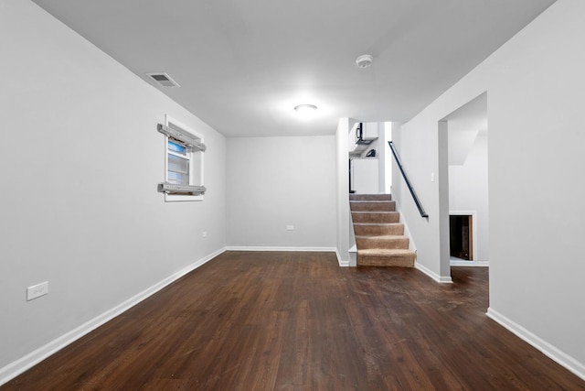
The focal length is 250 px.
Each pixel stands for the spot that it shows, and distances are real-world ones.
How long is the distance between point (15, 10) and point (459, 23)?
9.74ft

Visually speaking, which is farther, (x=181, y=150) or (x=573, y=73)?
(x=181, y=150)

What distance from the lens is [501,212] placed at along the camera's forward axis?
2109 millimetres

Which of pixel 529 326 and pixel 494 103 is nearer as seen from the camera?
pixel 529 326

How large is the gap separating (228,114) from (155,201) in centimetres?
173

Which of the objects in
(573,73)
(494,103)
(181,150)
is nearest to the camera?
(573,73)

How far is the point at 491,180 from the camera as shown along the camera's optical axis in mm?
2227

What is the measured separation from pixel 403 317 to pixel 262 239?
11.2ft

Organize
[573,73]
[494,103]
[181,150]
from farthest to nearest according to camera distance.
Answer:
[181,150]
[494,103]
[573,73]

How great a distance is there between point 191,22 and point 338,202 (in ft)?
10.5

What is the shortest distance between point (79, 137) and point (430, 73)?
3.29 meters

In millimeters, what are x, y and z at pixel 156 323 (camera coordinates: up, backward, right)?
(-1116, -2139, -1184)

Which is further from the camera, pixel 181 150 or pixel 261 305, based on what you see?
pixel 181 150

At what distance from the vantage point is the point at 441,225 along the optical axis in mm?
3162

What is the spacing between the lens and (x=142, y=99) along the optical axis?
8.80 feet

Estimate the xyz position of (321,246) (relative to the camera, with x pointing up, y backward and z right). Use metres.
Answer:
(-1.07, -5.12, 0.60)

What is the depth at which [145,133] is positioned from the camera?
2.76 metres

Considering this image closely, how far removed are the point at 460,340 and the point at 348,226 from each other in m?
2.17

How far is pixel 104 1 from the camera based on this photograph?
1590 millimetres

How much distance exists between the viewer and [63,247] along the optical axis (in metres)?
1.83

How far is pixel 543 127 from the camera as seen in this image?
172cm

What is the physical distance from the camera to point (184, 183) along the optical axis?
394 cm

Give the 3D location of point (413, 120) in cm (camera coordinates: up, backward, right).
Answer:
(122, -400, 198)
